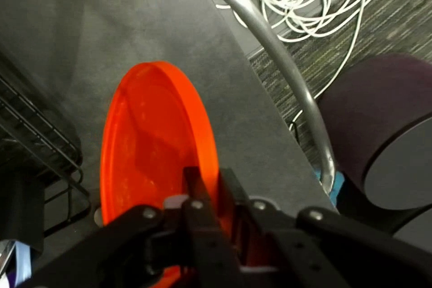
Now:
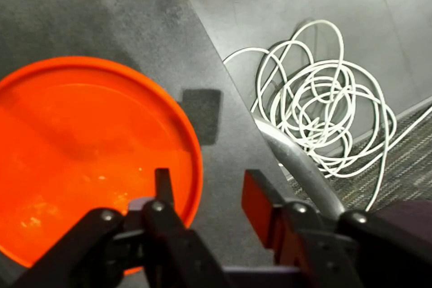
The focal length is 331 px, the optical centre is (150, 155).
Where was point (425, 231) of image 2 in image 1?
[387, 80]
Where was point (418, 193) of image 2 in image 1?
[390, 47]
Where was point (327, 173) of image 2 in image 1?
[306, 34]
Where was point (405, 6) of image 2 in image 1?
out of view
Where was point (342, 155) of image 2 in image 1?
[320, 14]
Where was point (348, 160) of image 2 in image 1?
[326, 19]
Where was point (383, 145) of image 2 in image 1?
[360, 0]
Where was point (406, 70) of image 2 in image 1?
out of view
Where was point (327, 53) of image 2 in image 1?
out of view
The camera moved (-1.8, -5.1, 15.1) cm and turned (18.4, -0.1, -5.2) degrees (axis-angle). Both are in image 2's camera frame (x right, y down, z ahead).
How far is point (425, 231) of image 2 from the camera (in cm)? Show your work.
Same point in image 1: (387, 80)
Lens distortion: small
Without the rotation = (387, 80) rotated by (-18.4, 0.1, 5.2) degrees = (386, 209)
Parallax in x = 386 - 425 = -39 px
Pixels from centre = 386 - 150 = 236 px
Depth = (focal length × move right - pixels from centre × move ahead) / parallax = (331 × (-1.8) - 236 × 15.1) / (-39) = (-595.8 - 3563.6) / (-39) = -4159.4 / (-39) = 106.7 cm
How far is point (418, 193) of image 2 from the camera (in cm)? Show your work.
Same point in image 1: (390, 47)
Lens distortion: small
Without the rotation = (390, 47) rotated by (-18.4, 0.1, 5.2) degrees = (385, 178)
Parallax in x = 385 - 418 = -33 px
Pixels from centre = 385 - 150 = 235 px
Depth = (focal length × move right - pixels from centre × move ahead) / parallax = (331 × (-1.8) - 235 × 15.1) / (-33) = (-595.8 - 3548.5) / (-33) = -4144.3 / (-33) = 125.6 cm
